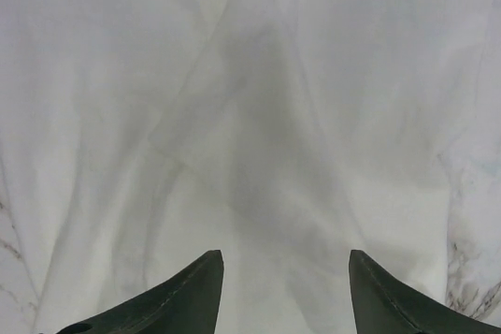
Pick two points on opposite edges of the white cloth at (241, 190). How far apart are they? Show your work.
Real size ≈ 23.3 cm
Opposite edges: (7, 190), (448, 190)
Size in the image = 448 - 7 = 441 px
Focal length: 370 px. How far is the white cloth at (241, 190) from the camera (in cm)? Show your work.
Distance from the camera = focal length · real size / size in the image = 370 · 23.3 / 441 = 19.5 cm
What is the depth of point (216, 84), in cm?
16.8
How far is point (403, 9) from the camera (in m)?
0.164
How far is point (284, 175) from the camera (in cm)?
19.4
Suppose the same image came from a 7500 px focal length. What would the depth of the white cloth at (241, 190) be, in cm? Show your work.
Distance from the camera = focal length · real size / size in the image = 7500 · 23.3 / 441 = 396.3 cm
